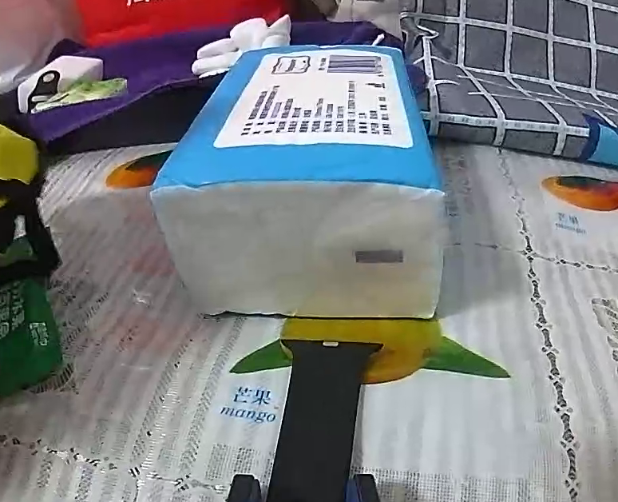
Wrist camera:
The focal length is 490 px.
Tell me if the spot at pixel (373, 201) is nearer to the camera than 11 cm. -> no
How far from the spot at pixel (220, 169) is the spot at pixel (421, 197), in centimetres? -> about 6.0 cm
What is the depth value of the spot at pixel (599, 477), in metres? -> about 0.114 m
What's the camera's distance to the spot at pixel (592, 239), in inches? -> about 8.1 in
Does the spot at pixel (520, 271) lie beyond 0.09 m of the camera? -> yes
